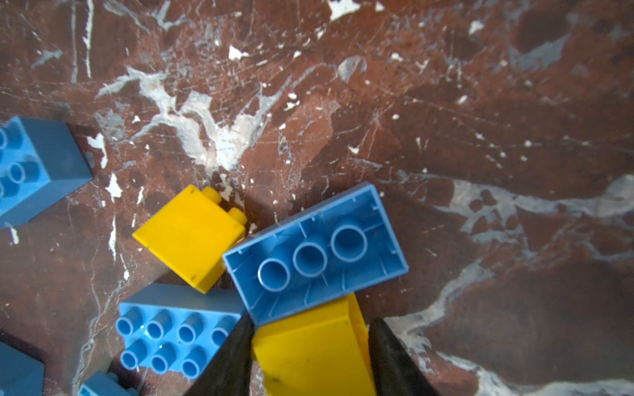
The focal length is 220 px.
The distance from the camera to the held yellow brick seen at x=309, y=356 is 8.0 centimeters.
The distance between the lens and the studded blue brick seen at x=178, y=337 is 9.9 centimeters.
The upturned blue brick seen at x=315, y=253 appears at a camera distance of 8.9 centimeters.
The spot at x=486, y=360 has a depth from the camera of 10.2 centimeters.
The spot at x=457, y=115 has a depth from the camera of 9.0 centimeters.
